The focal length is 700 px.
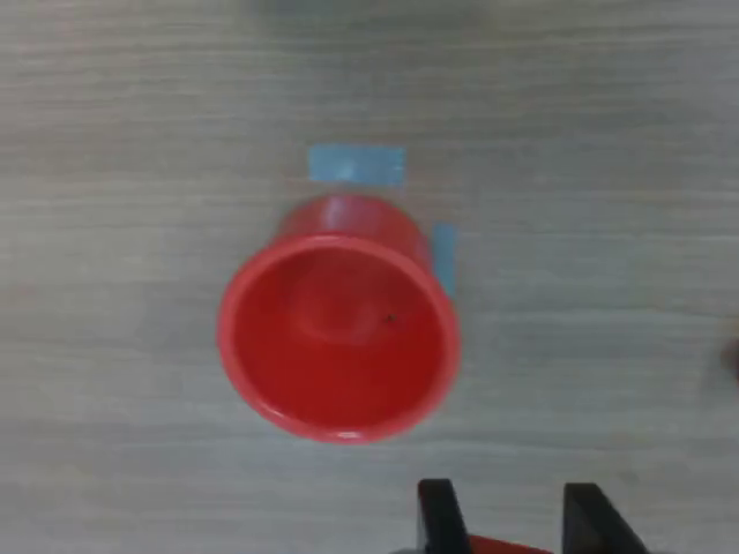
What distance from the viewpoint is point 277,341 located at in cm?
32.1

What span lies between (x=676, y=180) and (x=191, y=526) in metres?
0.325

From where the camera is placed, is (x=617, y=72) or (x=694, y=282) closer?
(x=617, y=72)

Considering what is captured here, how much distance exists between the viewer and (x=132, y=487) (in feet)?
1.348

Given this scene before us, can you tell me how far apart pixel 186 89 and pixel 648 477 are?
0.309m

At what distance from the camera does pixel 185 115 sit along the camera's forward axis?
1.036 feet

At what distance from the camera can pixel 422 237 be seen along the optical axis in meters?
0.323

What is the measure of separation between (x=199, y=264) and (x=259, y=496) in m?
0.148

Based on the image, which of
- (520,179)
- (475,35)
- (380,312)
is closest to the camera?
(475,35)

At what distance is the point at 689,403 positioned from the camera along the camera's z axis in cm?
36.4

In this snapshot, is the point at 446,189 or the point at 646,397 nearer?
the point at 446,189

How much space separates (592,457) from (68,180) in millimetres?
301

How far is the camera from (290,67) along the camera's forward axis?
0.304 m

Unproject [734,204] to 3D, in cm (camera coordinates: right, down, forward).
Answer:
(16.4, -3.3, 31.8)

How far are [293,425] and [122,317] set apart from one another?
126 mm

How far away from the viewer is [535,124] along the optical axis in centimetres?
30.8

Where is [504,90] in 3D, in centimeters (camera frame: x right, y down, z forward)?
(5.8, -8.1, 30.3)

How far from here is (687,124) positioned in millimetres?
305

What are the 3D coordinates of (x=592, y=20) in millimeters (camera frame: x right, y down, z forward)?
(91, -105, 289)

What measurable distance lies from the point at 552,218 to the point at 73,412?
10.78 inches

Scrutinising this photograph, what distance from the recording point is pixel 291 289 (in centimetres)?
33.8

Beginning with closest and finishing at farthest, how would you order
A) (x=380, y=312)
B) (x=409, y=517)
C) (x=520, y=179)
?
(x=520, y=179), (x=380, y=312), (x=409, y=517)

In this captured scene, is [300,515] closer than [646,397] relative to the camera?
No
